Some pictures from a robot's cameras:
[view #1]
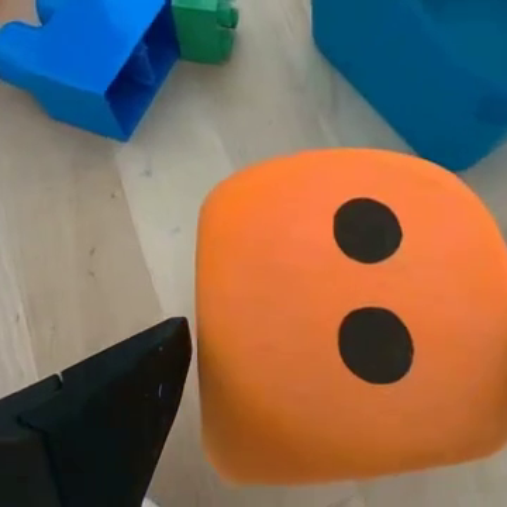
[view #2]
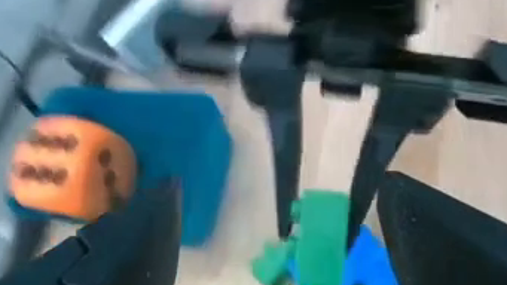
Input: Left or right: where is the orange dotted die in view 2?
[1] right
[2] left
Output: [2]
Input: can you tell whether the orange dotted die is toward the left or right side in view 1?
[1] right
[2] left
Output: [1]
